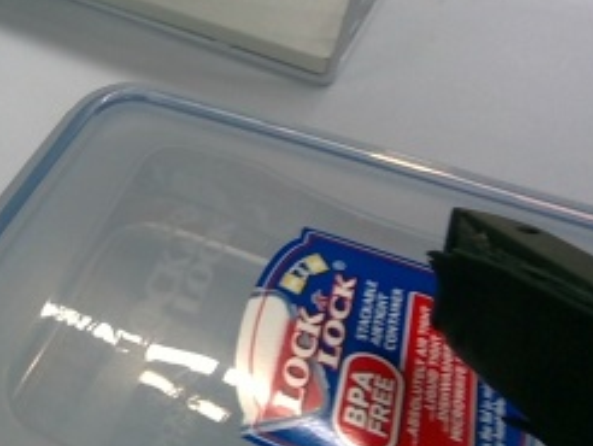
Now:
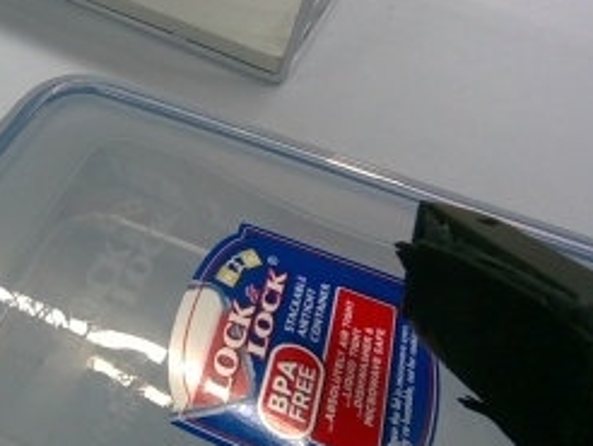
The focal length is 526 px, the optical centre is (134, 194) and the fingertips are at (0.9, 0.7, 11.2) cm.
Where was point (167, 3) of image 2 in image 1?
[209, 9]
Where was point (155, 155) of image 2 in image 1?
[208, 162]
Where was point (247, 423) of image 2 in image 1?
[323, 437]
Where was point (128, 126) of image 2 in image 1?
[179, 133]
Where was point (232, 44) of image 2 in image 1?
[276, 47]
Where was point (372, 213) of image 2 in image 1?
[438, 212]
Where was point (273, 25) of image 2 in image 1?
[318, 26]
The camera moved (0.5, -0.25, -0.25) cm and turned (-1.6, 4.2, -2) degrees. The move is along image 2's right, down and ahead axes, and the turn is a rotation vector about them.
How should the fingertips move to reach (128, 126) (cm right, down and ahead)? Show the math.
Match in image 1: (179, 133)
Lens distortion: small, but there's too little parallax to triangulate reliably
Depth ~ 24.9 cm
Right of the camera = (x - centre x) * depth / focal length = (128 - 134) * 24.9 / 526 = -0.3 cm
Down from the camera = (y - centre y) * depth / focal length = (126 - 194) * 24.9 / 526 = -3.2 cm
From the fingertips = (right, down, depth) - fingertips = (-0.3, -3.2, 24.9) - (0.9, 0.7, 11.2) = (-1.2, -3.9, 13.7) cm
Would closing now pinch that exact spot? no
